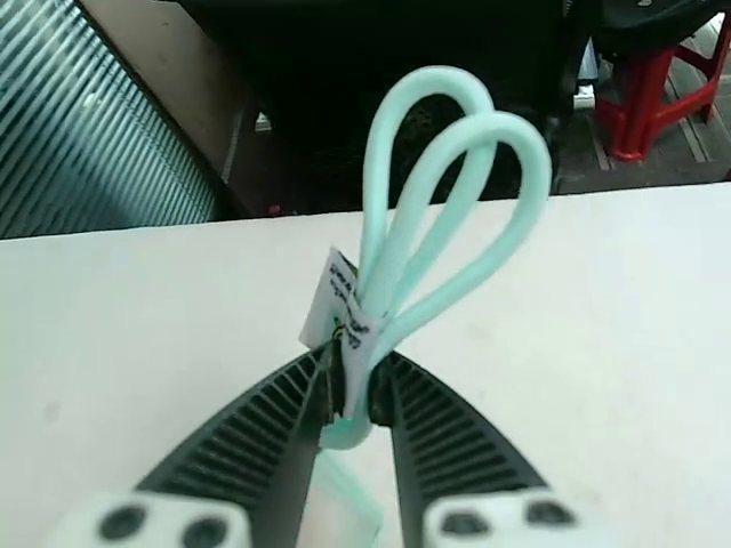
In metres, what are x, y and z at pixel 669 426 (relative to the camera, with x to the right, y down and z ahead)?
(0.195, 0.101, 0.344)

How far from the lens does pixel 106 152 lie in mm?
1108

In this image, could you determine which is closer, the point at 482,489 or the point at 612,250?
the point at 482,489

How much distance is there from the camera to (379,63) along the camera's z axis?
56.6 cm

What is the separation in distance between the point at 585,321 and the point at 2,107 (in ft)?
3.285

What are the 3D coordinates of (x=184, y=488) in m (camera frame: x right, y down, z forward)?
(-0.030, 0.033, 0.080)

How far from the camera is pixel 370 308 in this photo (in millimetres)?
125

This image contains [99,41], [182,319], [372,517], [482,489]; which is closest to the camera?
[482,489]

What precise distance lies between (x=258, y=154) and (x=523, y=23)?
1180mm

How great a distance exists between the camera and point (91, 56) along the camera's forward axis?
1067mm

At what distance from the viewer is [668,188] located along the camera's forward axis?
44.0 cm

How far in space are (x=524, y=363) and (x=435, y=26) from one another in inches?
13.68

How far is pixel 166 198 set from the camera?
128.3 cm

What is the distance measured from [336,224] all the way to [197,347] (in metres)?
0.170

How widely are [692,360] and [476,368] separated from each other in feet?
0.490

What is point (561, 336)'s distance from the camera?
39.3cm

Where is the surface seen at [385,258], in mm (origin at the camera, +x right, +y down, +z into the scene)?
(2, -4, 121)

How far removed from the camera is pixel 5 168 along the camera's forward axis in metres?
0.894

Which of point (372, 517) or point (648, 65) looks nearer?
point (372, 517)

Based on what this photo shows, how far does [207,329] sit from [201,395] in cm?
6.3

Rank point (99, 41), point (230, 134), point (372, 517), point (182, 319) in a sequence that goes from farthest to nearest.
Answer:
point (230, 134), point (99, 41), point (182, 319), point (372, 517)

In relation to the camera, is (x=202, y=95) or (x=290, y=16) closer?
(x=290, y=16)

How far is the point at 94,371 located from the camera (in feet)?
1.553
